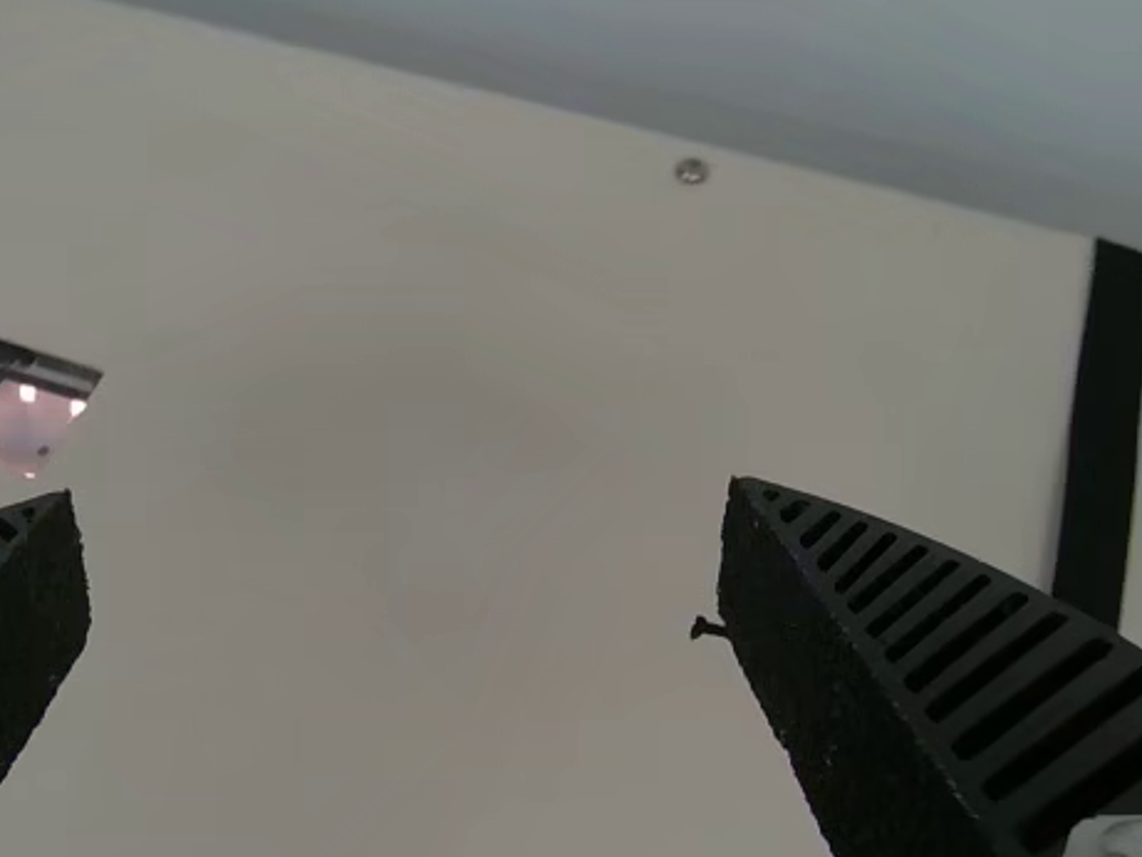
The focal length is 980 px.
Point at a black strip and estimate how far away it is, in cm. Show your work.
Pixel: (1111, 380)
Opposite edges: (1072, 429), (1138, 436)
Span in the image = √((1138 - 1072)² + (436 - 429)²) = 66 px
Actual span ≈ 2.4 cm
Depth = focal length × actual span / span in the image = 980 × 2.4 / 66 = 35.6 cm
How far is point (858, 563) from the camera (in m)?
0.098
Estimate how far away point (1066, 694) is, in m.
0.076
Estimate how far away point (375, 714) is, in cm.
32.1
